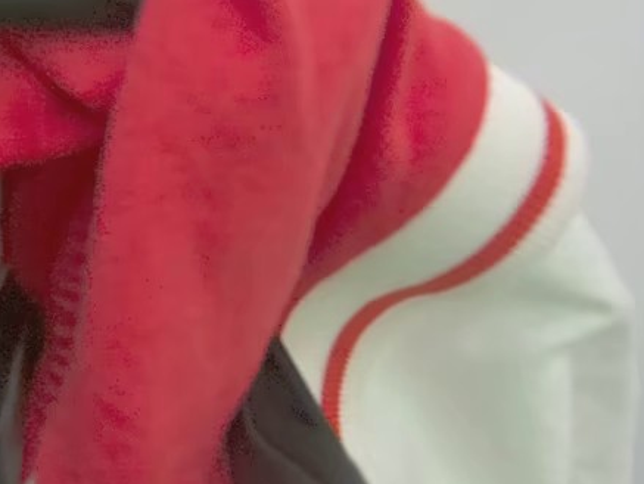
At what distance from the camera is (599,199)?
568mm

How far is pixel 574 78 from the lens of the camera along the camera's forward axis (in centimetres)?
55.8

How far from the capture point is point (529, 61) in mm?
569

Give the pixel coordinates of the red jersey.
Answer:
(199, 205)

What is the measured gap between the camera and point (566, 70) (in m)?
0.558
